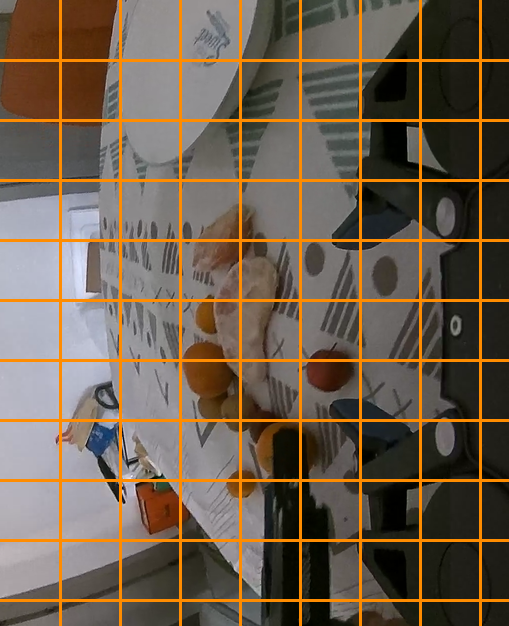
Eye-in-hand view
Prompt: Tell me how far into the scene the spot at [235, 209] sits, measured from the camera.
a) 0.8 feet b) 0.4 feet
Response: a

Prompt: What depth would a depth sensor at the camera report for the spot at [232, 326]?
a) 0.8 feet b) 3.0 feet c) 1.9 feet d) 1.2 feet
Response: a

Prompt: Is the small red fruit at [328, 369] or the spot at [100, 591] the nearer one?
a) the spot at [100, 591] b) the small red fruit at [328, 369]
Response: b

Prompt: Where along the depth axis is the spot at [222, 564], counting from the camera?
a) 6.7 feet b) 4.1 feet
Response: a

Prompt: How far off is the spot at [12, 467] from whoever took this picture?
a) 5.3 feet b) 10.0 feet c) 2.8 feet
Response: a

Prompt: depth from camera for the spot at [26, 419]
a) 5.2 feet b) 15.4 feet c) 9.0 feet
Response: a

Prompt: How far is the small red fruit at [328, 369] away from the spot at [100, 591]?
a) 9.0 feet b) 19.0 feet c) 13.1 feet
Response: a

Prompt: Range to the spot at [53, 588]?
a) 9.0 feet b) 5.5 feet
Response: b

